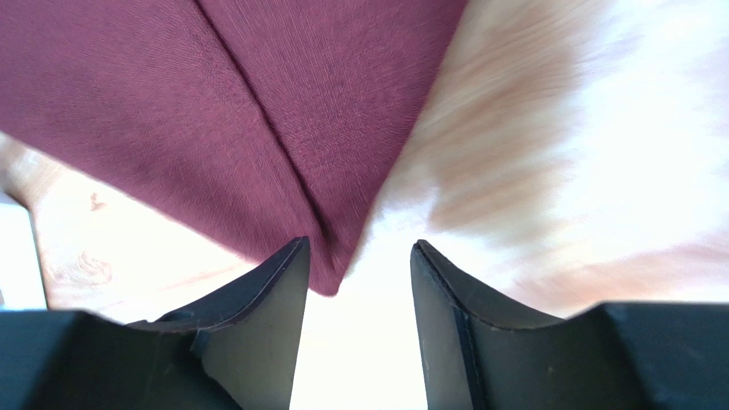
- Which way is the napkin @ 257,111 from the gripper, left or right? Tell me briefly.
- Left, judging by the image.
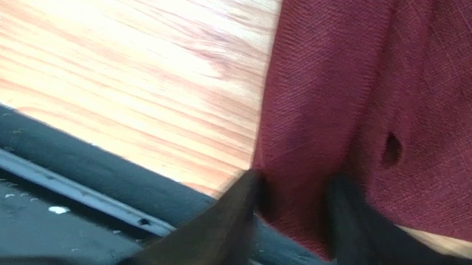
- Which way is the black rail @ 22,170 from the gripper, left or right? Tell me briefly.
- Left, judging by the image.
